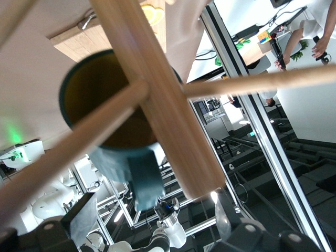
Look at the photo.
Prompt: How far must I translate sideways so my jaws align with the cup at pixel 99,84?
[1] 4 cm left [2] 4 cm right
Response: [1]

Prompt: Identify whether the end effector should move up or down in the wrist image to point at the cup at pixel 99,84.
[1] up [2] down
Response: [1]

